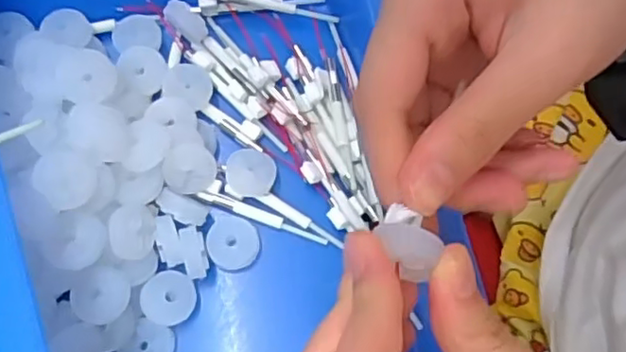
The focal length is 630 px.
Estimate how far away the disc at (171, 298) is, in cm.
24.3
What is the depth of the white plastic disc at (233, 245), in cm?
25.6
